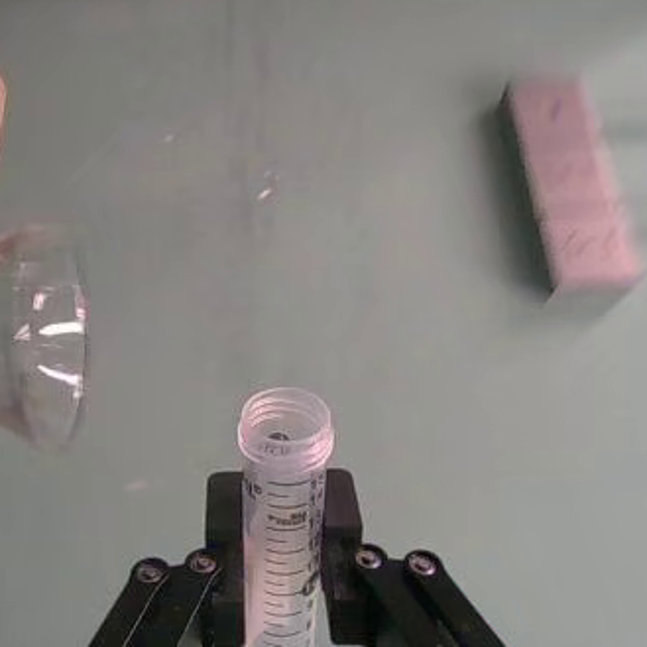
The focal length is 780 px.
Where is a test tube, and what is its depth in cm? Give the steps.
Location: (284, 423)
Endpoints: (242, 519), (321, 519)
Size in the image = 321 - 242 = 79 px
True size ~ 1.5 cm
Depth = focal length * true size / size in the image = 780 * 1.5 / 79 = 14.8 cm
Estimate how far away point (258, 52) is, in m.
0.98
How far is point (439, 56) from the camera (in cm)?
96.9
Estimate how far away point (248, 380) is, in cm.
78.3
